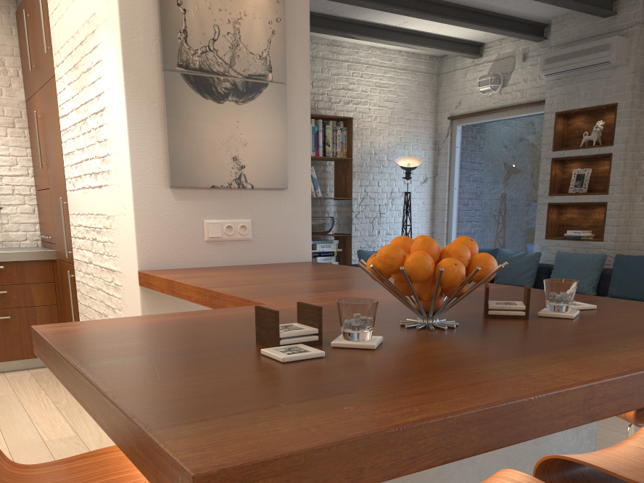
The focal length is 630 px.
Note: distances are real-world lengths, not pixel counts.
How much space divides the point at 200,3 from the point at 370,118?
4841 mm

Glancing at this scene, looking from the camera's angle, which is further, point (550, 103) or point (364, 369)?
point (550, 103)

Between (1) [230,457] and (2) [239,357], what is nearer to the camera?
(1) [230,457]

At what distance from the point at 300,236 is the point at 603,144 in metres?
3.97

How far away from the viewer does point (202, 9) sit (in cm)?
326

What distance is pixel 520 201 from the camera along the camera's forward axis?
294 inches

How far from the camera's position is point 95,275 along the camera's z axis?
3.89 m

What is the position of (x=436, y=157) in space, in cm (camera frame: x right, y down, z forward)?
(147, -104, 851)

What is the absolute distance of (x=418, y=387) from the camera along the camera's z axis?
3.31 feet

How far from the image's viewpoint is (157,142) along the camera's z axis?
10.4ft

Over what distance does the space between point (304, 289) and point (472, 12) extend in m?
5.05

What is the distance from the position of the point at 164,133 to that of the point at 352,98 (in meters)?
4.86

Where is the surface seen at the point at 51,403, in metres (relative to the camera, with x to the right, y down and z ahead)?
(-1.74, 1.03, 3.95)

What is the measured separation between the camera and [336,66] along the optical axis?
7.66 metres

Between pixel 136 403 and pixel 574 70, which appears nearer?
pixel 136 403

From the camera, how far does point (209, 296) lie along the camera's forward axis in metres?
2.38

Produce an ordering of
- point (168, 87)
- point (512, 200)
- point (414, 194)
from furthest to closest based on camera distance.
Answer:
point (414, 194), point (512, 200), point (168, 87)

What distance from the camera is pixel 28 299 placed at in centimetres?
482

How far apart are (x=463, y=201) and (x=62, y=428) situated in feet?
19.6

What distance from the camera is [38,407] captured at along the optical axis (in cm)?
387

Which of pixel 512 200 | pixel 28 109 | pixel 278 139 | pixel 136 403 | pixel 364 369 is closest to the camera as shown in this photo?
pixel 136 403

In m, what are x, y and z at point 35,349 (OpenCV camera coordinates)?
(-0.73, 0.27, 1.58)

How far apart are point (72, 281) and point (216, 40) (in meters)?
2.10
